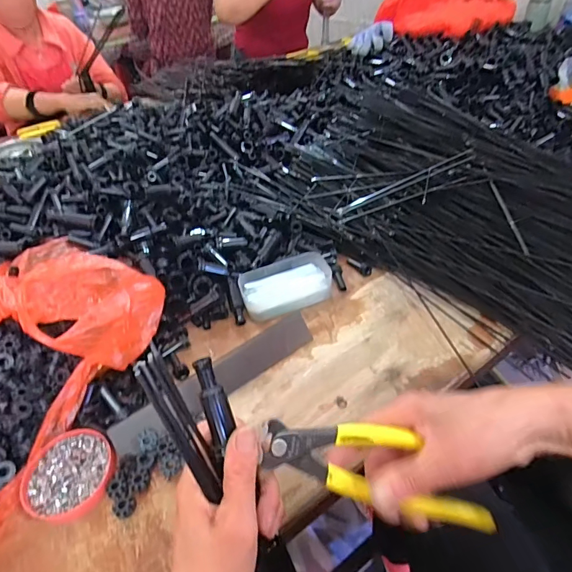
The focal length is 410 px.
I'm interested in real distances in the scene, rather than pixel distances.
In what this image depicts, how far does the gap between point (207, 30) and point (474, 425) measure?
2.245 m

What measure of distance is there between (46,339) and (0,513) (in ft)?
0.522

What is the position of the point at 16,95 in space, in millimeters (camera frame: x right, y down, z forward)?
(-708, -501, 1066)

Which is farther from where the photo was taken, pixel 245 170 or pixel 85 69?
pixel 85 69

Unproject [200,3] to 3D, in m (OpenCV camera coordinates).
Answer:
(-0.404, -1.330, 1.908)

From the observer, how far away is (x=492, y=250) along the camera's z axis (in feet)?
1.681

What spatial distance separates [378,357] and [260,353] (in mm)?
137

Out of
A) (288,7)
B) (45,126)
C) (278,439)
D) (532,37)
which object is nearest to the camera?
(278,439)

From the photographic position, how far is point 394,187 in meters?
0.617

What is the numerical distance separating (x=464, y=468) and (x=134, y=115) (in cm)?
76.3

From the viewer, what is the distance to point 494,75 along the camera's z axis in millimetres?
843

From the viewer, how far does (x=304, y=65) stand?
3.237 feet

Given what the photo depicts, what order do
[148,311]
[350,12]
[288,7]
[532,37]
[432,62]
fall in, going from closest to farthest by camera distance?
[148,311], [432,62], [532,37], [288,7], [350,12]

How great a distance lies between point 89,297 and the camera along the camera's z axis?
0.446m

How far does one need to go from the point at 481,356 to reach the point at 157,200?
0.469 meters

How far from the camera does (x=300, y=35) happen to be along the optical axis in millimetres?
1702

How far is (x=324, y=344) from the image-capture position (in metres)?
0.489

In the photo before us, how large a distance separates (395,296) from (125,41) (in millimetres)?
2400

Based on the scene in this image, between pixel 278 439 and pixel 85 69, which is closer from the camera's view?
pixel 278 439

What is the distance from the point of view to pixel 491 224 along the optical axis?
52.5cm

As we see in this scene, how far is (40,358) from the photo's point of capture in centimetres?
44.4

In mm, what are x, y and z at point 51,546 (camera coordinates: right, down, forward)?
(-205, 228, 354)

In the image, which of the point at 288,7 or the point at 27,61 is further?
the point at 288,7
